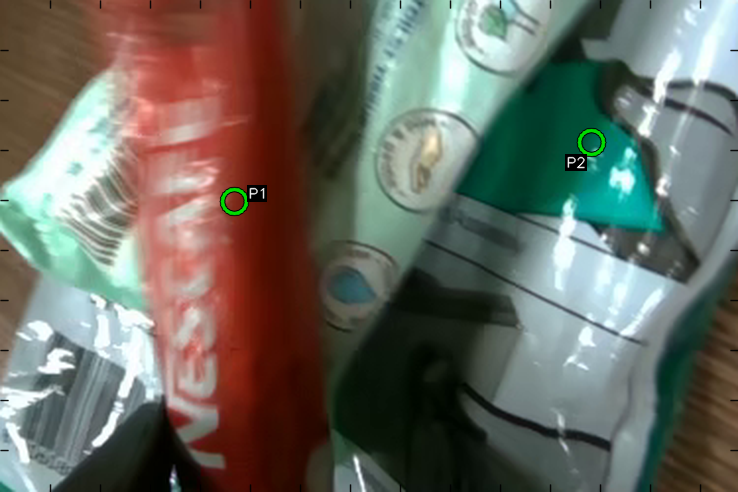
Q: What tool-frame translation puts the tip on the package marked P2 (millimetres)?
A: Right 41 millimeters, up 42 millimeters, forward 9 millimeters.
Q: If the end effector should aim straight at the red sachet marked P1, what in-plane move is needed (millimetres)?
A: Left 6 millimeters, up 41 millimeters.
